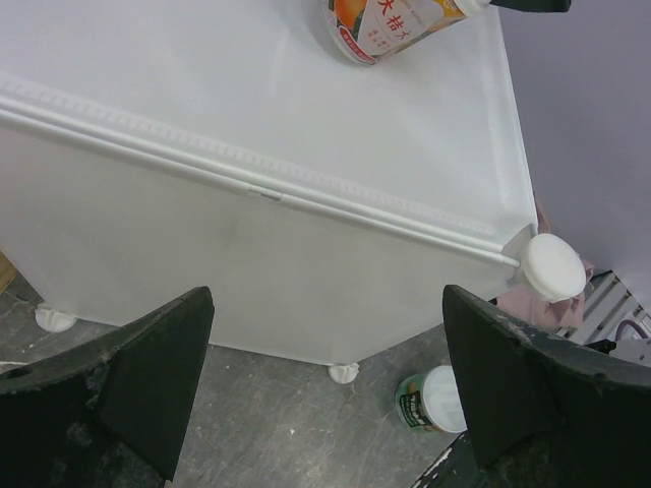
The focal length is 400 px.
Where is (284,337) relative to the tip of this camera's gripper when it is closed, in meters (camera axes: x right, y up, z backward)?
(-0.042, -0.068, -0.220)

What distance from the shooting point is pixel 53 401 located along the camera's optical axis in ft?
0.226

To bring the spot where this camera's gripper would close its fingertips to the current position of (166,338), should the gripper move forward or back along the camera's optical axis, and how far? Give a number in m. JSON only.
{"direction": "back", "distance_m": 0.037}

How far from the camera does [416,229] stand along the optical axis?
19.0 centimetres

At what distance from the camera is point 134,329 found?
0.105m

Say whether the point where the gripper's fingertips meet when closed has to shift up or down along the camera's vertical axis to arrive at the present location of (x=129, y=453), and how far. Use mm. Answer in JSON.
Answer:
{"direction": "down", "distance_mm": 30}

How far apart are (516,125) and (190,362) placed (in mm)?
240

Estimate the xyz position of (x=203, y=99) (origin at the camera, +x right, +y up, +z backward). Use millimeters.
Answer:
(-58, 66, -181)

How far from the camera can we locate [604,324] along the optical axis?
644mm

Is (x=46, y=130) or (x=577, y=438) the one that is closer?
(x=577, y=438)

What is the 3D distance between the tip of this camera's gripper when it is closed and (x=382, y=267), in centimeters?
8.0

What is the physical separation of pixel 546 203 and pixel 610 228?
0.372ft

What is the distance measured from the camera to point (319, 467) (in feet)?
1.349

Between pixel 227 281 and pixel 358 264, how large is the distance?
3.71 inches

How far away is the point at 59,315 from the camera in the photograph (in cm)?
37.8

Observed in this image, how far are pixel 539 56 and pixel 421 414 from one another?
23.51 inches

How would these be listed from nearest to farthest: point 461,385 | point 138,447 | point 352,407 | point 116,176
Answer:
point 138,447 → point 461,385 → point 116,176 → point 352,407

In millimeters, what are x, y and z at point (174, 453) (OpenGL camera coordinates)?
(-46, -62, -116)

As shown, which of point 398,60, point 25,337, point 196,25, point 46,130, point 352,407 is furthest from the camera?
point 352,407

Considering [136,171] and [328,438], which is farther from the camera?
[328,438]

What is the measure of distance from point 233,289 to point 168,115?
137 mm

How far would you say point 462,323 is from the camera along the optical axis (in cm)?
12.1

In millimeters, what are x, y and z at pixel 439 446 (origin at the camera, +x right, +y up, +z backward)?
(127, -240, -464)

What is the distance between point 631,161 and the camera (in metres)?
0.615

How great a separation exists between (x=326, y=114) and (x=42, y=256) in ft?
0.688

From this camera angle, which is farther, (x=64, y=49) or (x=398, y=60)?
(x=398, y=60)

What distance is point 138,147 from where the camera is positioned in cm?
15.9
